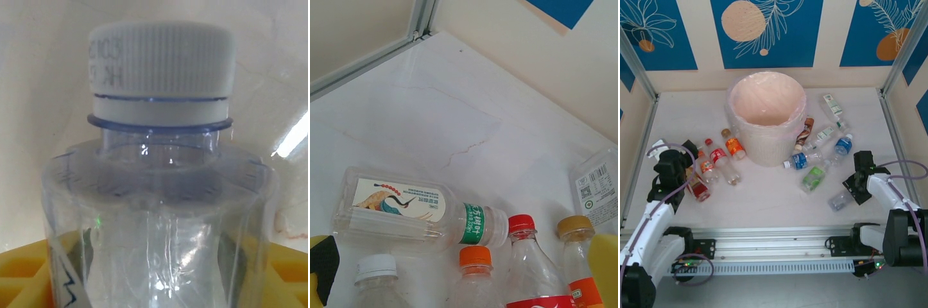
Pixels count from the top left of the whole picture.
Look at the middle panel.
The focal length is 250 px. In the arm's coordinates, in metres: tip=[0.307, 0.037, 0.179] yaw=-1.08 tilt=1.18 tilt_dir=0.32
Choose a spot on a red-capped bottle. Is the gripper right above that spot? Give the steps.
Red-capped bottle: pixel (525, 257)
Going straight down, the gripper lands at: (397, 302)
Offset right in the picture ≈ 0.116 m
Offset up in the picture ≈ 0.046 m
Picture right, in the arm's axes = (cos(yaw), sin(yaw)) = (cos(-1.08), sin(-1.08)) = (0.471, -0.882)
Picture up, in the arm's axes = (-sin(yaw), cos(yaw)) = (0.882, 0.471)
Move = offset right × picture right + offset up × picture up = 0.116 × (0.471, -0.882) + 0.046 × (0.882, 0.471) = (0.095, -0.081) m
New position = tip + move = (0.307, 0.037) + (0.095, -0.081) = (0.402, -0.044) m
Distance to move = √(0.095² + (-0.081)²) = 0.125 m
Lined up (within 0.02 m)? 0.125 ≥ 0.02, so no
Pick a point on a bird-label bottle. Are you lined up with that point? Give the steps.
Bird-label bottle: pixel (406, 208)
Going straight down, the gripper lands at: (397, 302)
Offset right in the picture ≈ -0.006 m (as if seen from straight overhead; perspective puts the point's pixel right of the landing spot)
Offset up in the picture ≈ 0.065 m
Picture right, in the arm's axes = (cos(yaw), sin(yaw)) = (cos(-1.08), sin(-1.08)) = (0.471, -0.882)
Picture up, in the arm's axes = (-sin(yaw), cos(yaw)) = (0.882, 0.471)
Move = offset right × picture right + offset up × picture up = -0.006 × (0.471, -0.882) + 0.065 × (0.882, 0.471) = (0.055, 0.036) m
New position = tip + move = (0.307, 0.037) + (0.055, 0.036) = (0.362, 0.073) m
Distance to move = √(0.055² + 0.036²) = 0.066 m
Lined up (within 0.02 m)? 0.066 ≥ 0.02, so no
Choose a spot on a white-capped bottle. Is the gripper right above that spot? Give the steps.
White-capped bottle: pixel (377, 269)
Going straight down, the gripper lands at: (397, 302)
Offset right in the picture ≈ -0.019 m
Offset up in the picture ≈ 0.020 m
Picture right, in the arm's axes = (cos(yaw), sin(yaw)) = (cos(-1.08), sin(-1.08)) = (0.471, -0.882)
Picture up, in the arm's axes = (-sin(yaw), cos(yaw)) = (0.882, 0.471)
Move = offset right × picture right + offset up × picture up = -0.019 × (0.471, -0.882) + 0.020 × (0.882, 0.471) = (0.009, 0.026) m
New position = tip + move = (0.307, 0.037) + (0.009, 0.026) = (0.316, 0.063) m
Distance to move = √(0.009² + 0.026²) = 0.028 m
Lined up (within 0.02 m)? 0.028 ≥ 0.02, so no
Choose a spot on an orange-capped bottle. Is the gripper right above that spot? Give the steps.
Orange-capped bottle: pixel (475, 260)
Going straight down, the gripper lands at: (397, 302)
Offset right in the picture ≈ 0.066 m
Offset up in the picture ≈ 0.039 m
Picture right, in the arm's axes = (cos(yaw), sin(yaw)) = (cos(-1.08), sin(-1.08)) = (0.471, -0.882)
Picture up, in the arm's axes = (-sin(yaw), cos(yaw)) = (0.882, 0.471)
Move = offset right × picture right + offset up × picture up = 0.066 × (0.471, -0.882) + 0.039 × (0.882, 0.471) = (0.065, -0.040) m
New position = tip + move = (0.307, 0.037) + (0.065, -0.040) = (0.372, -0.003) m
Distance to move = √(0.065² + (-0.040)²) = 0.076 m
Lined up (within 0.02 m)? 0.076 ≥ 0.02, so no
